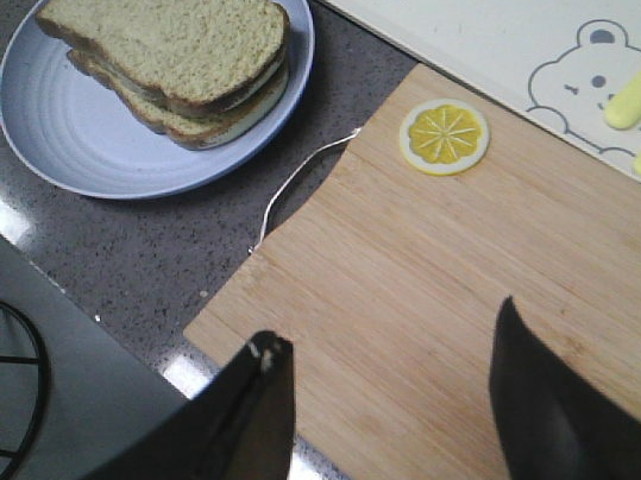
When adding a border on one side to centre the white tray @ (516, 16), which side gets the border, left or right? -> right
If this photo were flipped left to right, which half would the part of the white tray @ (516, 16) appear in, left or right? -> left
